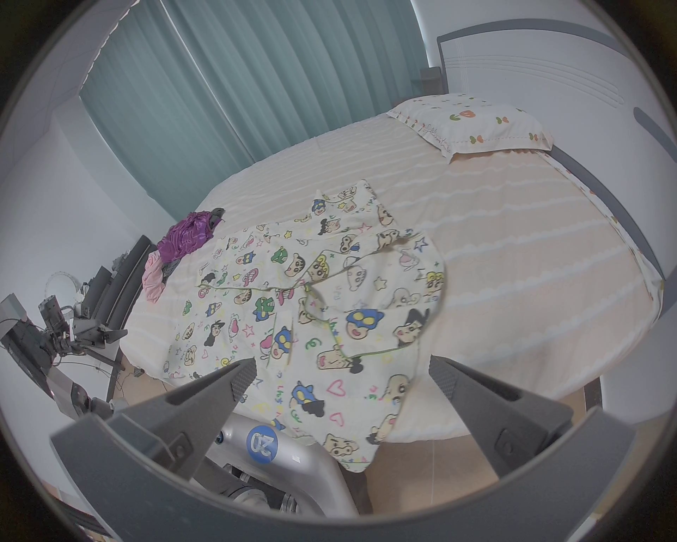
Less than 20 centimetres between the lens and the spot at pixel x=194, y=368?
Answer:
No.
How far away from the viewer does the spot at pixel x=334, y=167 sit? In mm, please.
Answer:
Approximately 596 millimetres.
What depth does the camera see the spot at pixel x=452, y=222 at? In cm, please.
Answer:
Approximately 28.6 centimetres.
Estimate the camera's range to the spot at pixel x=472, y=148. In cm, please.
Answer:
Approximately 36.0 centimetres.
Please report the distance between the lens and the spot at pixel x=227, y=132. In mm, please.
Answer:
Approximately 1222 millimetres.
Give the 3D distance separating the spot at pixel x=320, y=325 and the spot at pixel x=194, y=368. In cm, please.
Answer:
Approximately 31.2 centimetres.
